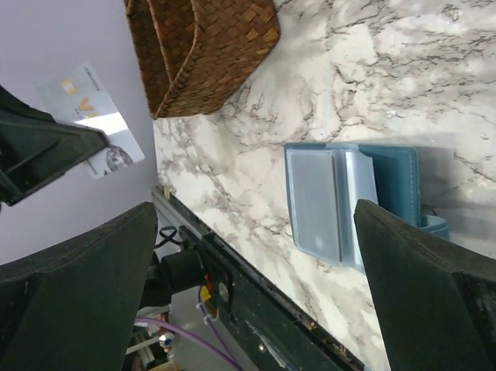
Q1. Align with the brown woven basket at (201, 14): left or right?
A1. left

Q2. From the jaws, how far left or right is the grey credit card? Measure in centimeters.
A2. left 14.5 centimeters

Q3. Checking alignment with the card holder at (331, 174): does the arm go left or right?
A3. right

